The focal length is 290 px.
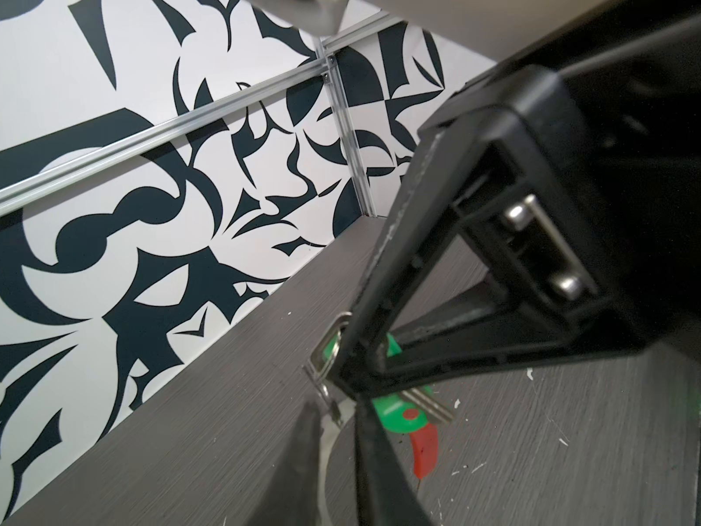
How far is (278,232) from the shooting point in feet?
2.560

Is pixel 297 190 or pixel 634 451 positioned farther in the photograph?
pixel 297 190

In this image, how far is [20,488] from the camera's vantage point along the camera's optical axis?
0.501m

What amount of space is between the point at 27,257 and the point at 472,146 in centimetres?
67.7

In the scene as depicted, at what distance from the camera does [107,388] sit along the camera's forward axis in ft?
1.854

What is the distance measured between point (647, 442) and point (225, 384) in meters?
0.600

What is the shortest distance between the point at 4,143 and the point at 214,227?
0.337 meters

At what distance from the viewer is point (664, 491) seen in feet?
0.987

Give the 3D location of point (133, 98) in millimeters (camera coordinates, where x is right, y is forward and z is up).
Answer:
(-396, 504, 280)

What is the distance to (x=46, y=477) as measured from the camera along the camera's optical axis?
522 mm

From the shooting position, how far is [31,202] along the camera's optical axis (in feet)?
1.452

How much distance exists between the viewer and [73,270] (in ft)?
1.632

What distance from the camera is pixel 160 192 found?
0.569 metres

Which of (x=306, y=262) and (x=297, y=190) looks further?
(x=306, y=262)

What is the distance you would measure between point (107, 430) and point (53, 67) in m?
0.617

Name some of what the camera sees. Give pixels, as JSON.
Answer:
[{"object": "thin grey keyring", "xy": [326, 446]}, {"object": "green-tagged key", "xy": [389, 410]}]

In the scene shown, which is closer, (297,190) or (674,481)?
(674,481)

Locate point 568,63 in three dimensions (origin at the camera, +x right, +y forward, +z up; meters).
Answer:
(0.045, 0.062, 0.039)
